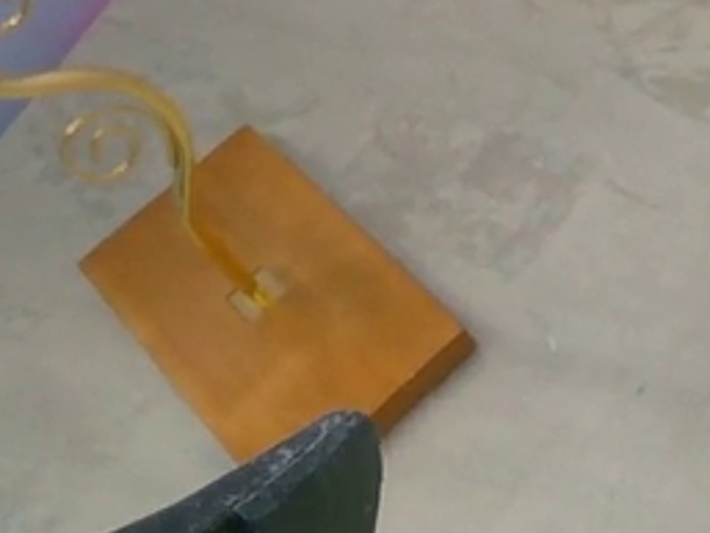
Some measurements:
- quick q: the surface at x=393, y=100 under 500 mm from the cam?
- No
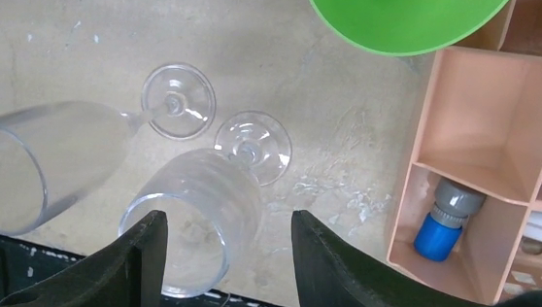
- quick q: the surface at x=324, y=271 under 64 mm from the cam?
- No
